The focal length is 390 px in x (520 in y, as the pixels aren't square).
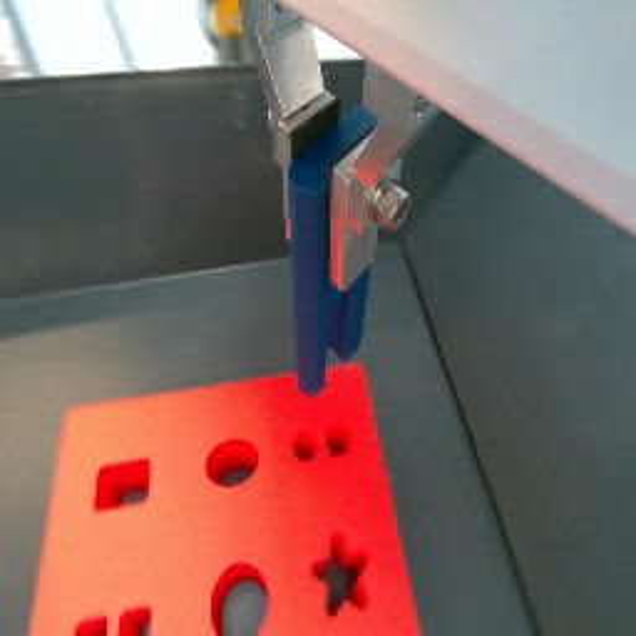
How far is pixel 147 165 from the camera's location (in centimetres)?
35.1

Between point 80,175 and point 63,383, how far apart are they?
0.142m

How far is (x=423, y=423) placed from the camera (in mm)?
354

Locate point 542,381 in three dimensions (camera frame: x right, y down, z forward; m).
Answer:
(0.189, 0.039, 0.313)

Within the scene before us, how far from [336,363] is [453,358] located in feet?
0.372

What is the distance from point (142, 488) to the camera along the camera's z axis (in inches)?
11.58

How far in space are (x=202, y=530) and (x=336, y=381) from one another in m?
0.128

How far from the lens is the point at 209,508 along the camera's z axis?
262 millimetres

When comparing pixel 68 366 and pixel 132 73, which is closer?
pixel 132 73

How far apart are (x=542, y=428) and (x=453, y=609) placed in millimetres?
127

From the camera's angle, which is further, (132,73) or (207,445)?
(132,73)

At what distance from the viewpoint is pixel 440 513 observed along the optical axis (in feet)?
1.048

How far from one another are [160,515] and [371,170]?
228 millimetres

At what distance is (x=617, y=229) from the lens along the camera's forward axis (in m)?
0.299

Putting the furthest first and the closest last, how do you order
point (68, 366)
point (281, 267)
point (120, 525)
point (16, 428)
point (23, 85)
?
1. point (281, 267)
2. point (68, 366)
3. point (16, 428)
4. point (23, 85)
5. point (120, 525)

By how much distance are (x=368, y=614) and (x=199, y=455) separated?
5.42 inches

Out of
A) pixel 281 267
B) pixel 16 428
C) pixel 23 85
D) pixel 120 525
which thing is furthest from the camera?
pixel 281 267

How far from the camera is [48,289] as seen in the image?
38.7 centimetres

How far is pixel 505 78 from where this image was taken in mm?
65

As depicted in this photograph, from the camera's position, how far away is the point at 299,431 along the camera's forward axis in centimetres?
29.1

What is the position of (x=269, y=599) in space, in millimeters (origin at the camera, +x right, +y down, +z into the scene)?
(-26, 132, 240)

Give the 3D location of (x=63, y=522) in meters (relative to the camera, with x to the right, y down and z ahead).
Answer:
(-0.162, 0.101, 0.251)
